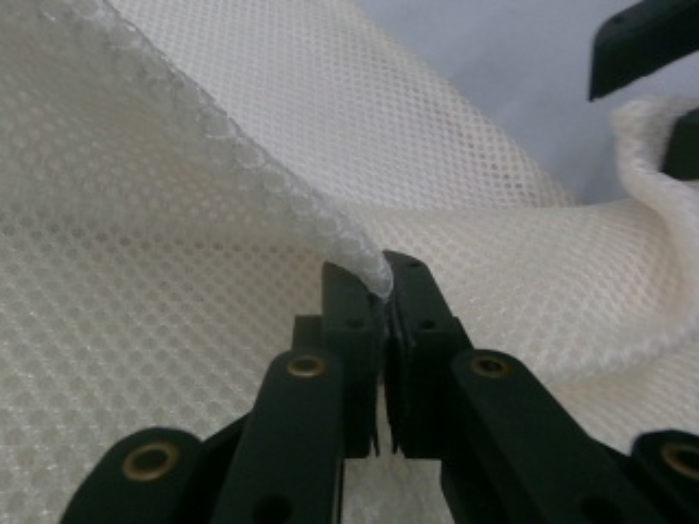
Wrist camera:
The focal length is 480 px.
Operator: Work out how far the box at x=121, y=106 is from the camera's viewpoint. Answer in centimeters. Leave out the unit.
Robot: box not visible
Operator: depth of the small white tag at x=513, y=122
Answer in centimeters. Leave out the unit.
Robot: small white tag not visible
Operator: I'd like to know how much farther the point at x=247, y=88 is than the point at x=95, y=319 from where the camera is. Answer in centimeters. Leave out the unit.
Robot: 11.3
